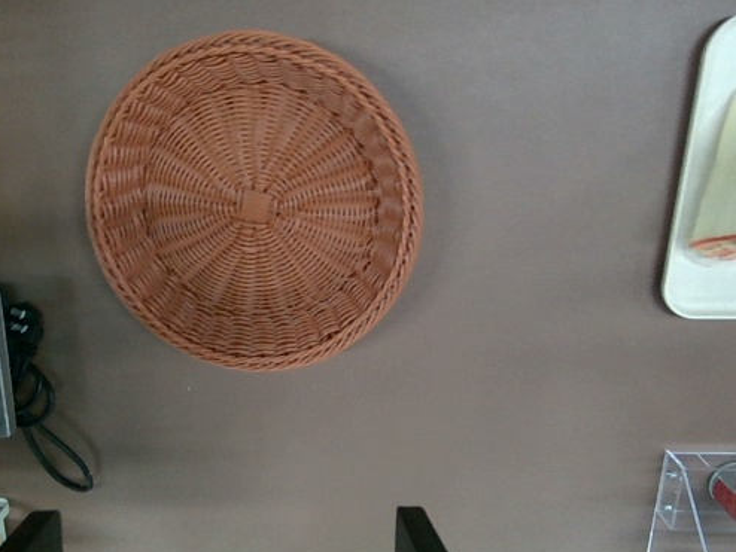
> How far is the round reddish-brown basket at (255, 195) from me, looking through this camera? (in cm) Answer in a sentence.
The range from the camera to the round reddish-brown basket at (255, 195) is 53.1cm.
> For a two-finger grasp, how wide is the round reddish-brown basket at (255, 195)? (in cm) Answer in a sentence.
The physical width of the round reddish-brown basket at (255, 195) comes out to 28.7cm.
